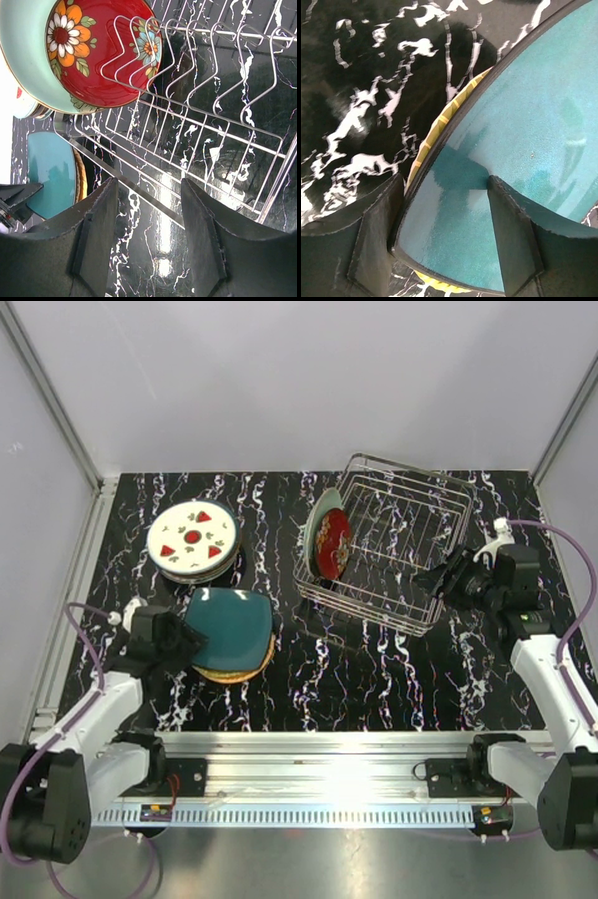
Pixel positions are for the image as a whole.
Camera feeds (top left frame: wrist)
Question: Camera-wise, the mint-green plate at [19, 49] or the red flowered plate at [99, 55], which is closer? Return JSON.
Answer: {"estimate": "mint-green plate"}

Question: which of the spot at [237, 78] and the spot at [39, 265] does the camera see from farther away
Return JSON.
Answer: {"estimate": "spot at [237, 78]"}

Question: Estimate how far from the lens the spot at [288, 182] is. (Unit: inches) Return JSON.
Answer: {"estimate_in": 9.9}

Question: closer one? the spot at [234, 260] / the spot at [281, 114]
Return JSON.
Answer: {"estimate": "spot at [234, 260]"}

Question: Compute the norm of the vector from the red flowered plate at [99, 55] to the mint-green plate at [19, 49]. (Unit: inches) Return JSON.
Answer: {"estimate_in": 3.9}

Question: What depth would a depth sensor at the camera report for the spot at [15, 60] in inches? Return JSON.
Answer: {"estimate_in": 11.1}

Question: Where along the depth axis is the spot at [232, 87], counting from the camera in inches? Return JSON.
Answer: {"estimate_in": 11.7}

